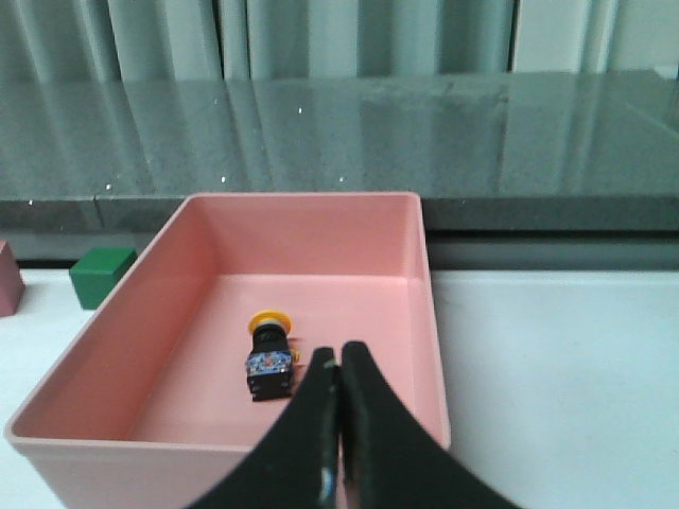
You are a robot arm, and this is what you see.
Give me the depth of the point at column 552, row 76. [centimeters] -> Roughly 101.0 cm
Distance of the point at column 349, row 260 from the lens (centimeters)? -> Roughly 56.2 cm
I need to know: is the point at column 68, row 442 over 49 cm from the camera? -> No
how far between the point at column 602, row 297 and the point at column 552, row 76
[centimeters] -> Roughly 62.5 cm
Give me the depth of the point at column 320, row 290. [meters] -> Roughly 0.551 m
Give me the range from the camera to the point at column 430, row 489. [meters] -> Roughly 0.063 m
